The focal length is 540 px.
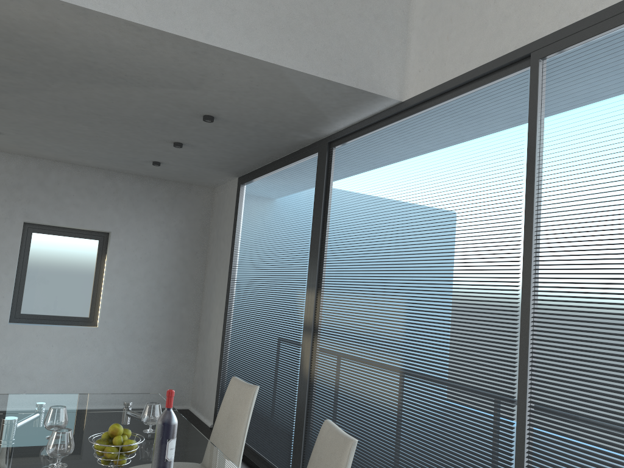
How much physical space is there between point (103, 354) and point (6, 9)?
434 centimetres

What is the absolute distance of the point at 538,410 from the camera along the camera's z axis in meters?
2.22

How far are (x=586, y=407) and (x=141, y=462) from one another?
173 centimetres

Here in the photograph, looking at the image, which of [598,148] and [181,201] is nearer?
[598,148]

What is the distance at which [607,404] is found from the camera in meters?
1.96

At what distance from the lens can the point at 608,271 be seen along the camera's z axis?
203 centimetres

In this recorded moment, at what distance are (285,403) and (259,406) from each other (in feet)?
1.78

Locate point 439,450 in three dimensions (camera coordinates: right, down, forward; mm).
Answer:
(635, 1080, 2701)

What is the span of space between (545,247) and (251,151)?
122 inches

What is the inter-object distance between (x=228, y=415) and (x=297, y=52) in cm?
204

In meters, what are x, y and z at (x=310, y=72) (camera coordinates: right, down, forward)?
(-0.01, -0.92, 3.07)

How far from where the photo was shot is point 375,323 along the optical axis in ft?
11.0

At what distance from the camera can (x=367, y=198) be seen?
3636 mm

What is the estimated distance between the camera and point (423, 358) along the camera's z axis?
115 inches

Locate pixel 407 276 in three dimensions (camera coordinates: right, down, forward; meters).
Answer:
(0.55, 0.25, 3.09)

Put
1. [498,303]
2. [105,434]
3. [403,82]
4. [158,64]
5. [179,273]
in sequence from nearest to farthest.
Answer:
[105,434]
[498,303]
[158,64]
[403,82]
[179,273]

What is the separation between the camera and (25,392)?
571 cm

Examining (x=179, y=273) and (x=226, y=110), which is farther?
(x=179, y=273)

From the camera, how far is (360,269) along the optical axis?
11.8ft

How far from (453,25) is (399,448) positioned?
2.36 meters

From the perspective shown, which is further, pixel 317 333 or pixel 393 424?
pixel 317 333

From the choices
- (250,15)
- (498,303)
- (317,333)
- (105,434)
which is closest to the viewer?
(105,434)

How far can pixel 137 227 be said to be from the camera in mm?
6352
